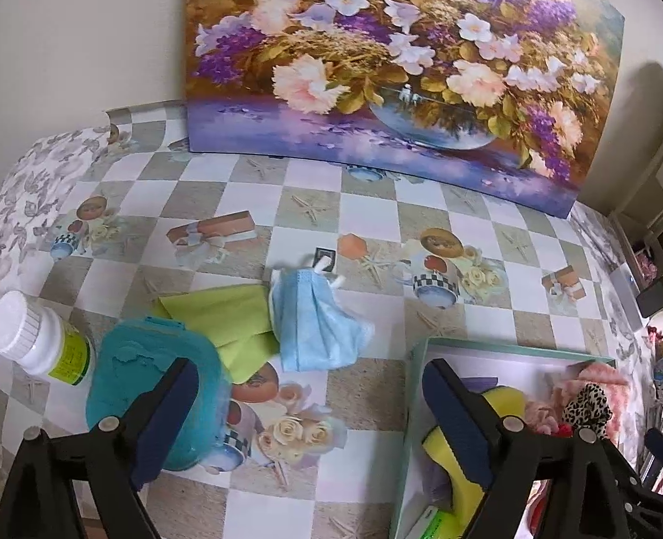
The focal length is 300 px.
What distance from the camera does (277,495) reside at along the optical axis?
17.7 cm

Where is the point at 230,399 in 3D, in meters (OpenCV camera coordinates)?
(-0.078, 0.102, 0.211)

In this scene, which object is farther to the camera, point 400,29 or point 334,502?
point 400,29

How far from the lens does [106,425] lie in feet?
0.195

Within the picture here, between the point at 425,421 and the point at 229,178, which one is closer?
the point at 425,421

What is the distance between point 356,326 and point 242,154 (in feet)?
0.888

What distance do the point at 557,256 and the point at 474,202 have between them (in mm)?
149

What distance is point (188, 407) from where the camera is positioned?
9.5 cm

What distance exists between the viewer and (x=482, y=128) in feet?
1.042

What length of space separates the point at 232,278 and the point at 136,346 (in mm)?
134

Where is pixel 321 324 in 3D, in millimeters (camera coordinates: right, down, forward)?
(-7, 40, 219)

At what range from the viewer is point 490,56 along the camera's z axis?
25.3cm

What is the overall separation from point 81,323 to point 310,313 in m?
0.230

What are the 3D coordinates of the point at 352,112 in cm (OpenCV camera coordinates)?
(2.7, -18.4, 32.0)

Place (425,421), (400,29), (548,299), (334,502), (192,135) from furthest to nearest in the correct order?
1. (192,135)
2. (548,299)
3. (400,29)
4. (425,421)
5. (334,502)

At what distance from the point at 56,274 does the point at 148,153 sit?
21.4 centimetres

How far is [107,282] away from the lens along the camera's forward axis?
9.64 inches

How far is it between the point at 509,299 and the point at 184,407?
322 millimetres

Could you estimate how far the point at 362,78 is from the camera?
11.46 inches

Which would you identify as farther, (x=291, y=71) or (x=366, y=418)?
(x=291, y=71)

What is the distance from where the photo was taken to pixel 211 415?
13.7cm

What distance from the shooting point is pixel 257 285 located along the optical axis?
25.9cm

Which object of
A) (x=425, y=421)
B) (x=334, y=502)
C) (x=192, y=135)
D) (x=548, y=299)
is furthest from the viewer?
(x=192, y=135)
